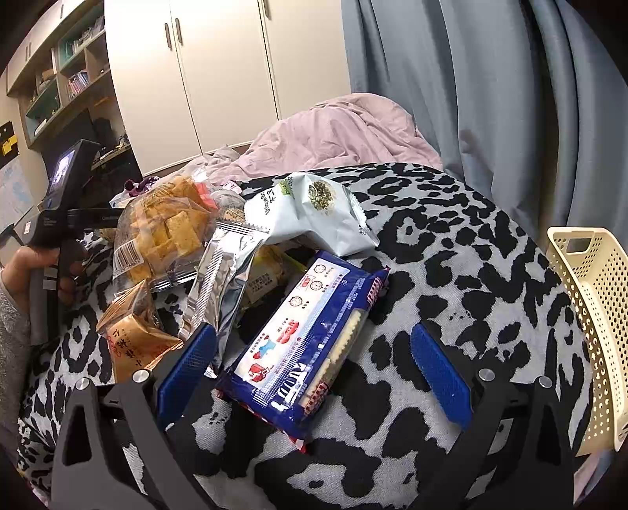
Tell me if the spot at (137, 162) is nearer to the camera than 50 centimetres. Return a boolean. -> False
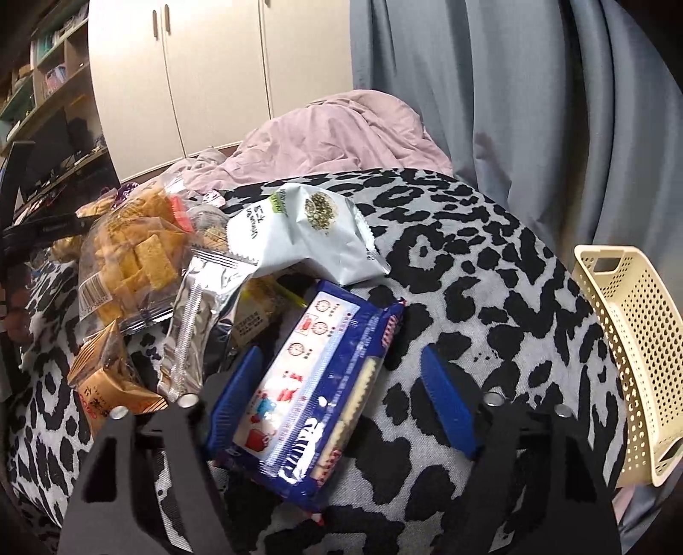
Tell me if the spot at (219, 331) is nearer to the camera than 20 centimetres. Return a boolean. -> True
